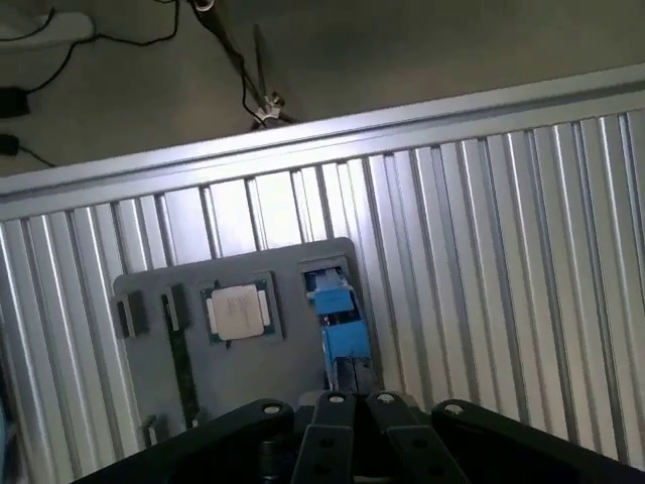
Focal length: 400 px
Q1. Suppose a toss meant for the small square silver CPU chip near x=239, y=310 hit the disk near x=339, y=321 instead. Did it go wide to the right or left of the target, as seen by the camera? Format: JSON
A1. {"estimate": "right"}

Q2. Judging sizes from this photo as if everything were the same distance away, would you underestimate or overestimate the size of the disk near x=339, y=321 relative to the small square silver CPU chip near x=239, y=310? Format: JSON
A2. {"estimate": "overestimate"}

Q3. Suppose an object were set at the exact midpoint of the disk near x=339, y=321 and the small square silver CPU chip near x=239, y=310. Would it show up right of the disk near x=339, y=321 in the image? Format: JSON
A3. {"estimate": "no"}

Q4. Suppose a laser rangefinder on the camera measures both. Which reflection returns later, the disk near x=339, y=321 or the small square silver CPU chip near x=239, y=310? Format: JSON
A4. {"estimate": "the small square silver CPU chip"}

